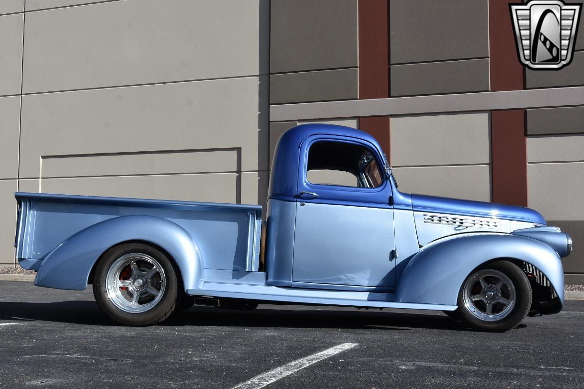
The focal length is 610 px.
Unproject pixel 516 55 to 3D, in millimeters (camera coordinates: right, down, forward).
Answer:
(5011, -3110, 13701)

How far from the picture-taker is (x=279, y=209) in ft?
19.9

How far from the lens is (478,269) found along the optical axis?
5.83 metres

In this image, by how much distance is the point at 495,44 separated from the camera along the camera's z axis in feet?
45.4

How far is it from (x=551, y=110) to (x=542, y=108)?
189 millimetres

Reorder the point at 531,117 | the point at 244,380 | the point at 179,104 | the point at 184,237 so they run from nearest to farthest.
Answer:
the point at 244,380
the point at 184,237
the point at 531,117
the point at 179,104

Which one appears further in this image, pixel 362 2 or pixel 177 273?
pixel 362 2

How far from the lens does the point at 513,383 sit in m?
3.58

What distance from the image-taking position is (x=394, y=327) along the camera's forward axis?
618 centimetres

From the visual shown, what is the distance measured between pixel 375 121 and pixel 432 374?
11.0 meters

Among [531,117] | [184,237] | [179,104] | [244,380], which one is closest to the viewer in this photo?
[244,380]

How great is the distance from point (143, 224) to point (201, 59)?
1079 centimetres

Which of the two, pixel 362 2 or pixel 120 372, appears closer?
pixel 120 372

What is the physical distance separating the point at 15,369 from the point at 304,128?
144 inches

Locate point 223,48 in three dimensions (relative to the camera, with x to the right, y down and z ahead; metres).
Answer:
(-1.77, -3.75, 15.72)

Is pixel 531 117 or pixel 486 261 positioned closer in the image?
pixel 486 261

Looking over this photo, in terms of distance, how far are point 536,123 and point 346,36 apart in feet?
15.7

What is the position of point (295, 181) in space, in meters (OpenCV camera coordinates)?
(0.03, -0.13, 6.14)

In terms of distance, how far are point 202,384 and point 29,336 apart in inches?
90.6

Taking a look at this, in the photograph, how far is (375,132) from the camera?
14.3 m

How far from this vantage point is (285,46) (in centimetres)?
1517

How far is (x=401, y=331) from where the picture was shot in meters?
5.84

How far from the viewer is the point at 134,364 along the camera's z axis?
158 inches
